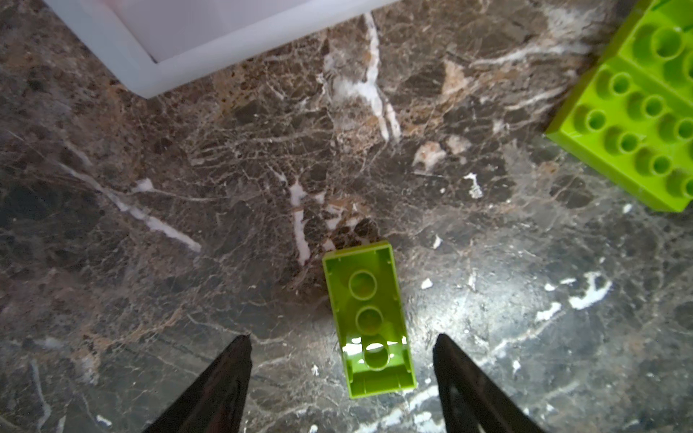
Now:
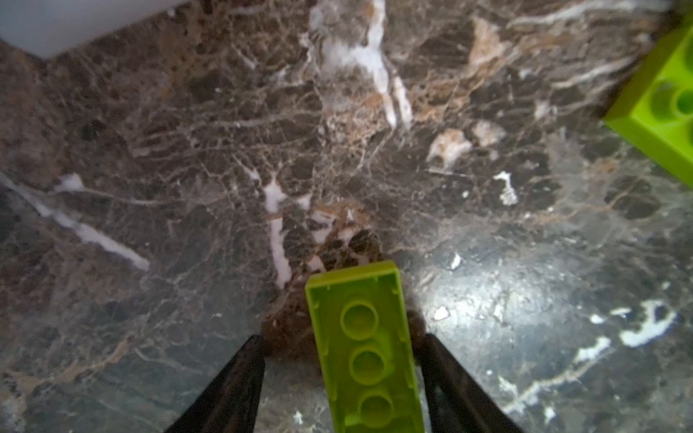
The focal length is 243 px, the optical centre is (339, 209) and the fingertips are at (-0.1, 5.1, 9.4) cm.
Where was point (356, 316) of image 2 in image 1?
[360, 282]
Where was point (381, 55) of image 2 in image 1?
[376, 88]
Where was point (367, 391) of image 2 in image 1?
[370, 340]
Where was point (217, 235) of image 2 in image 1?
[253, 224]
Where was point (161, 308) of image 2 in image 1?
[209, 282]
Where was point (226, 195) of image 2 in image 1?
[260, 193]
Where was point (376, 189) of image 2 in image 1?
[374, 187]
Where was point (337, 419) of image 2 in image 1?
[346, 367]
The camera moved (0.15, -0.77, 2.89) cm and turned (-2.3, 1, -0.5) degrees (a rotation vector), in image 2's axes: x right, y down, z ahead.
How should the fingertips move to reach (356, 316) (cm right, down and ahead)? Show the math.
Match in image 1: (360, 282)
Lens distortion: small
With the camera's turn undone = (360, 282) rotated by (2.3, -1, 0.5) degrees = (355, 272)
Parallax in y = 272 - 316 = -44 px
Pixels from centre = 272 - 209 = 63 px
Depth = (focal length * move down - pixels from centre * move ahead) / parallax = (243 * (-0.77) - 63 * 2.89) / (-44) = (-187.11 - 182.07) / (-44) = -369.18 / (-44) = 8.4 cm
Right of the camera ~ 0.6 cm
Down from the camera ~ 3.5 cm
Offset = (right, down, depth) - fingertips = (0.6, 3.5, 8.4) - (-0.1, 5.1, 9.4) = (0.7, -1.6, -1.0) cm
Between the fingers? no
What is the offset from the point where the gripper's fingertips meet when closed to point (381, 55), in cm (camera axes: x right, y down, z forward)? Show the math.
Match in image 1: (376, 88)
Lens distortion: small, but non-square pixels can throw off triangulation
Estimated depth ~ 8.7 cm
Right of the camera ~ 1.5 cm
Down from the camera ~ -5.1 cm
Offset = (right, down, depth) - fingertips = (1.5, -5.1, 8.7) - (-0.1, 5.1, 9.4) = (1.6, -10.2, -0.7) cm
Between the fingers? no
